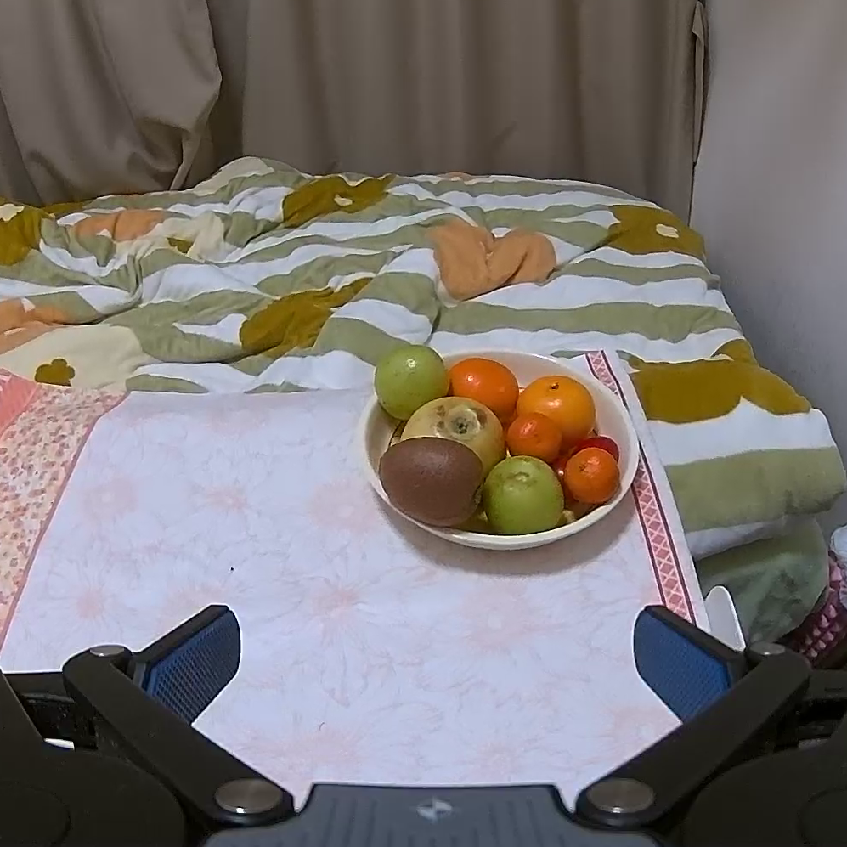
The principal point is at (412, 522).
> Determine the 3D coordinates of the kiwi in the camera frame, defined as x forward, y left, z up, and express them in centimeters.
(36.9, 0.1, -0.9)
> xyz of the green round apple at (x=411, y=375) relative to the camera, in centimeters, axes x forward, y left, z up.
(44.6, 1.4, 6.2)
